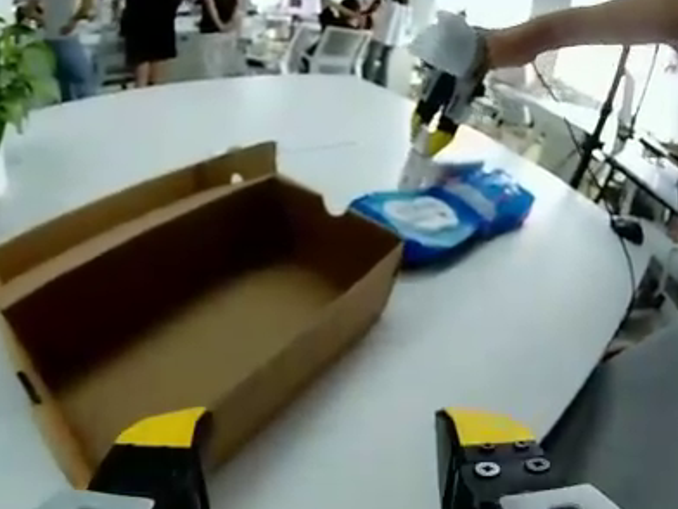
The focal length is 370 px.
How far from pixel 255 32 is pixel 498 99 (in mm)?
3005

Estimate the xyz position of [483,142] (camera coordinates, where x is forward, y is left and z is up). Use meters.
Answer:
(0.877, -0.379, 0.290)

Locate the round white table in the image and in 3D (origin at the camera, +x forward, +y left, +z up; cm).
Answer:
(505, 341), at (34.9, -17.5, -9.1)

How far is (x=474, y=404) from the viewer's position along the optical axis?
287 millimetres

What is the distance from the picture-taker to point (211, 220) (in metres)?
0.317

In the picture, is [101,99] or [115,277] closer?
[115,277]

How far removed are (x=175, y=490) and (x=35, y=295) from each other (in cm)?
22.6

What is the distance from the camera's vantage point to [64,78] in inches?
74.61

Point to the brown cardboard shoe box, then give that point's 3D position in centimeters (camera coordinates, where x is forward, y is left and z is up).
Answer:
(194, 293), at (33.1, 13.8, -3.7)

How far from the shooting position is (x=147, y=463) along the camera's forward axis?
0.232ft

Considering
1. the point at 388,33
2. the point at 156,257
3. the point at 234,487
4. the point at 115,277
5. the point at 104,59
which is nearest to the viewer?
the point at 234,487

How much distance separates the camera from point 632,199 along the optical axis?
156.6 centimetres

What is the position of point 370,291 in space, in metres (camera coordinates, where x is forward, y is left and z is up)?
(0.287, -0.025, -0.029)

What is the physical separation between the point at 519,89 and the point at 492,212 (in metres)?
3.992

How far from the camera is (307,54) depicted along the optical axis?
9.084 feet

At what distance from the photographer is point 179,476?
0.068 meters

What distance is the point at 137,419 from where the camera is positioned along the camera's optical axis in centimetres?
22.3

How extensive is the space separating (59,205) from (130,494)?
51.3cm

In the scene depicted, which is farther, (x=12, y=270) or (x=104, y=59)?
(x=104, y=59)
